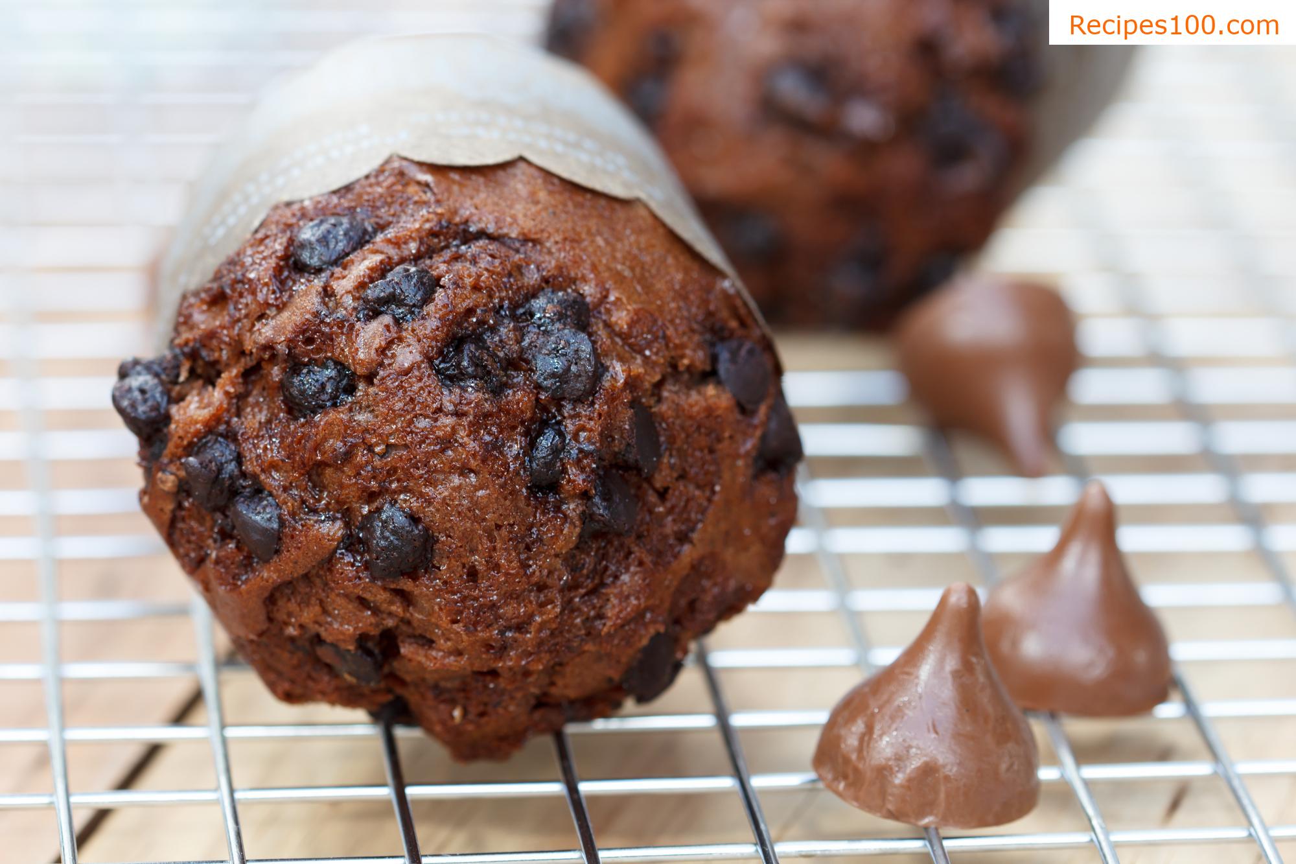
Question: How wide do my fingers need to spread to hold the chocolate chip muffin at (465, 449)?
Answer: 70 mm.

